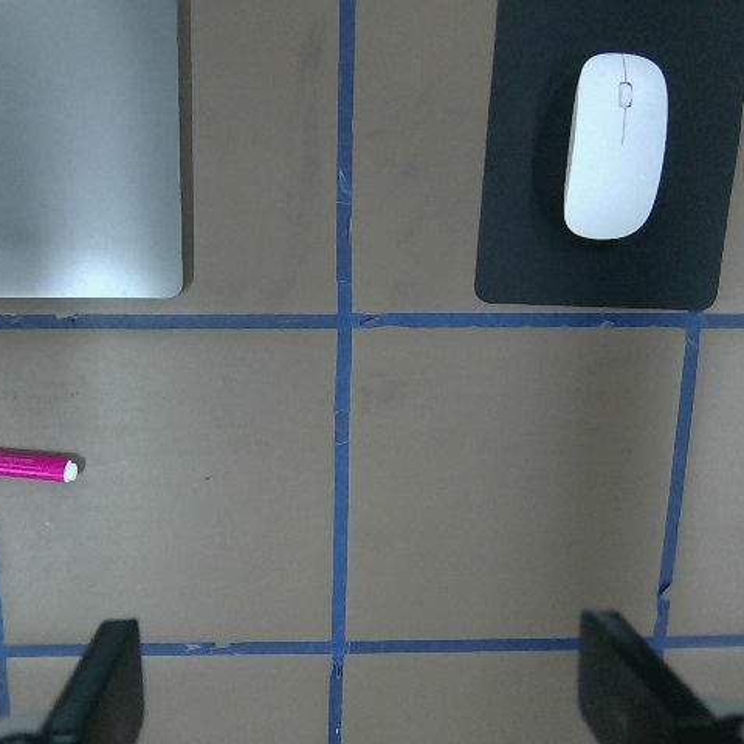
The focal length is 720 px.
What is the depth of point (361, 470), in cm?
50.5
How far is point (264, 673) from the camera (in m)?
0.532
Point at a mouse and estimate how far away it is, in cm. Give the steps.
Location: (614, 143)
Edge pixels: (607, 239), (627, 54)
Apparent size = sqrt((627 - 607)**2 + (239 - 54)**2) = 186 px
True size ~ 11.3 cm
Depth = focal length * true size / apparent size = 720 * 11.3 / 186 = 43.7 cm
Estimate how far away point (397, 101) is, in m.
0.460
